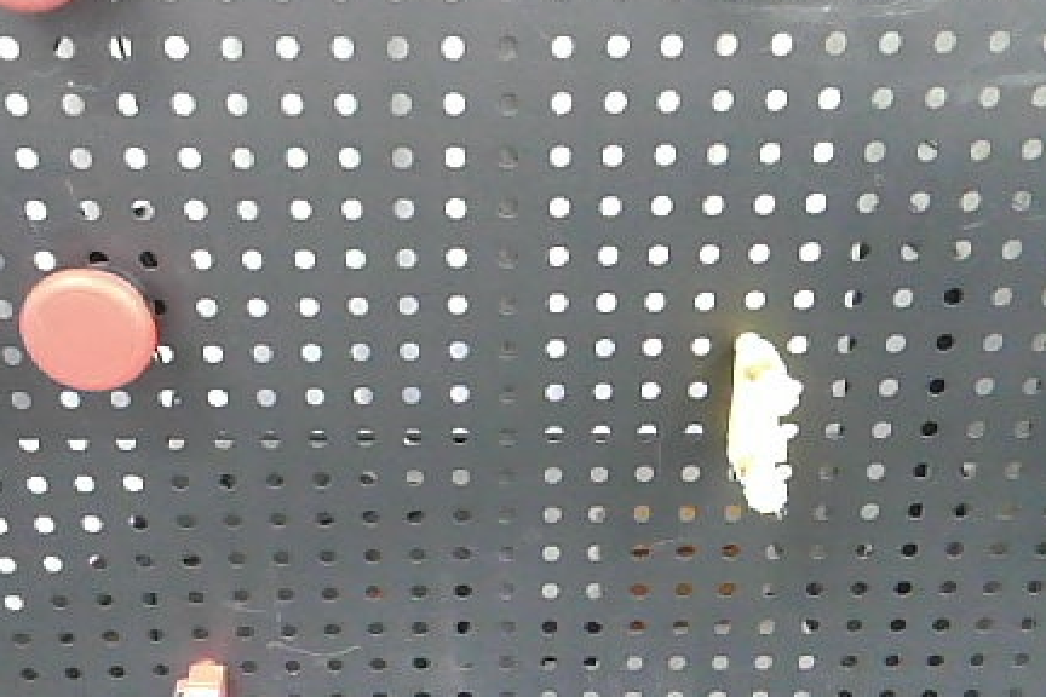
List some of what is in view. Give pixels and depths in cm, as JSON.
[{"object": "black perforated pegboard panel", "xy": [456, 209], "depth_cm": 36.5}]
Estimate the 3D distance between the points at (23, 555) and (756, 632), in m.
0.262
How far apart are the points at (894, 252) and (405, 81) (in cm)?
16.1
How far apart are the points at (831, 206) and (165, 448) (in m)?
0.228
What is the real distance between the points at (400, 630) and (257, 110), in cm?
19.0
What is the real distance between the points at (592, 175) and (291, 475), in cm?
14.2
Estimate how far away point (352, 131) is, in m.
0.353
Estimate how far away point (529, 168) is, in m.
0.360
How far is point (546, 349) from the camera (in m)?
0.387
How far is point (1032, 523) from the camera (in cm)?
42.1
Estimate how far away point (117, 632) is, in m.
0.430
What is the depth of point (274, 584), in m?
0.422
